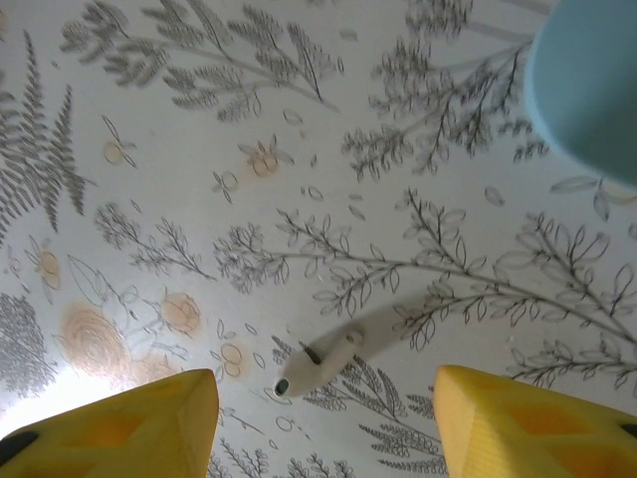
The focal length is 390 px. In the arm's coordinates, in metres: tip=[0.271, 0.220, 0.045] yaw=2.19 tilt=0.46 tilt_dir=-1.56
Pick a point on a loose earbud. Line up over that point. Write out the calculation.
Loose earbud: pixel (317, 366)
Spot straight below the gripper: (363, 333)
Error right in the image ≈ -0.017 m
Error up in the image ≈ -0.015 m
Image right, in the arm's axes = (cos(yaw), sin(yaw)) = (cos(2.19), sin(2.19)) = (-0.580, 0.814)
Image up, in the arm's axes = (-sin(yaw), cos(yaw)) = (-0.814, -0.580)
Move = error right * image right + error up * image up = -0.017 * (-0.580, 0.814) + (-0.015) * (-0.814, -0.580) = (0.022, -0.005) m
Target = tip + move = (0.271, 0.220) + (0.022, -0.005) = (0.293, 0.215) m
Length of the move = sqrt(0.022^2 + (-0.005)^2) = 0.023 m
Lined up before moving (within 0.02 m)? 0.023 >= 0.02, so no
